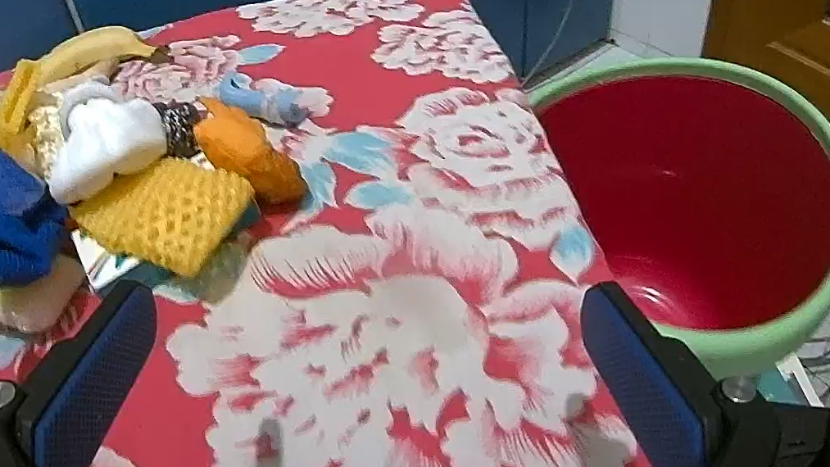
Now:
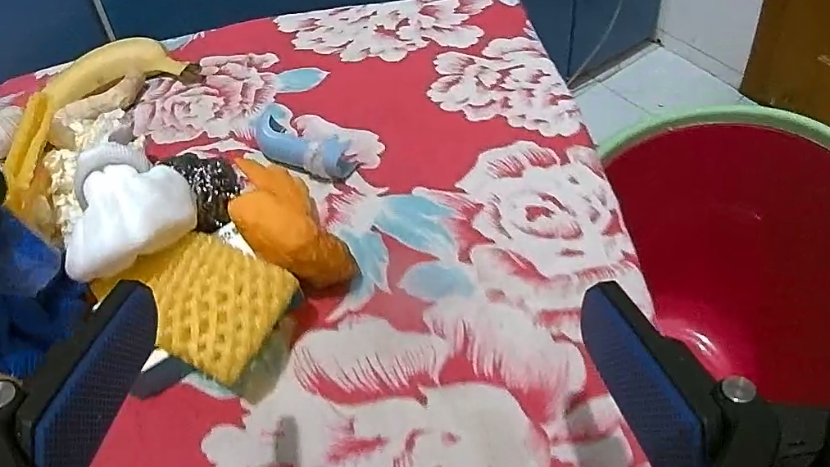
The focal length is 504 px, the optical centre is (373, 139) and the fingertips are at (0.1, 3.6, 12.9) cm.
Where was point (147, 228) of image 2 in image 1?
[124, 147]
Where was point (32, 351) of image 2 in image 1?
[16, 258]
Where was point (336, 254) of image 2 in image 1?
[287, 170]
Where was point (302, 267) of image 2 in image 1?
[258, 178]
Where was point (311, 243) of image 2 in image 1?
[265, 155]
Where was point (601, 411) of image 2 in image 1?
[535, 294]
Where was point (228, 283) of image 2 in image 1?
[192, 190]
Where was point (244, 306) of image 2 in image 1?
[206, 207]
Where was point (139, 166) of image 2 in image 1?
[118, 100]
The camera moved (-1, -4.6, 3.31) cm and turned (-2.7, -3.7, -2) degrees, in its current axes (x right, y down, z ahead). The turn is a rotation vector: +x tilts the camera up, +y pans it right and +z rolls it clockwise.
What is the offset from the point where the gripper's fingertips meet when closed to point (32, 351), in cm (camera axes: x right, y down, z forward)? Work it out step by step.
Match in image 1: (16, 258)
Lens distortion: too large to triangulate
Depth ≈ 15.2 cm
Right of the camera ≈ -13.5 cm
Down from the camera ≈ 8.4 cm
Offset = (right, down, depth) − fingertips = (-13.5, 8.4, 15.2) − (0.1, 3.6, 12.9) = (-13.6, 4.8, 2.3) cm
Would the fingertips close on that exact spot? no
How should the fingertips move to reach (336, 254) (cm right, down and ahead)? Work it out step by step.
Match in image 1: (287, 170)
Lens distortion: small
Without the rotation = (287, 170) rotated by (2.7, 3.7, 2) degrees = (320, 144)
Parallax in y = 144 − 254 = -110 px
Pixels from centre = 144 − 139 = 5 px
Depth = (focal length × move down − pixels from centre × move ahead) ÷ parallax = (504 × (-4.6) − 5 × 3.31) ÷ (-110) = (-2318.4 − 16.55) ÷ (-110) = -2334.95 ÷ (-110) = 21.2 cm
Right of the camera = (x − centre x) × depth ÷ focal length = (336 − 373) × 21.2 ÷ 504 = -1.6 cm
Down from the camera = (y − centre y) × depth ÷ focal length = (254 − 139) × 21.2 ÷ 504 = 4.8 cm
Offset = (right, down, depth) − fingertips = (-1.6, 4.8, 21.2) − (0.1, 3.6, 12.9) = (-1.7, 1.2, 8.3) cm
Would the fingertips close on that exact spot? no
